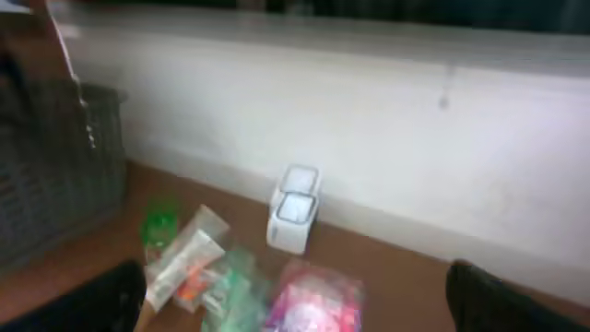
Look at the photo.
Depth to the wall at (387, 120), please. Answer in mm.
It's about 596 mm away.
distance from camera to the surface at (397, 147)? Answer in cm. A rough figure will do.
Estimated at 61 cm.
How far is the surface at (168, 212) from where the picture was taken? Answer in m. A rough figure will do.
Depth: 0.68 m.
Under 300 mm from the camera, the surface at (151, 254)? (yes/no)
No
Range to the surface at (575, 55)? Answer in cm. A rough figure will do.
That's 44 cm.
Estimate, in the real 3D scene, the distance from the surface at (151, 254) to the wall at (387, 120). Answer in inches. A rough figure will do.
~21 in
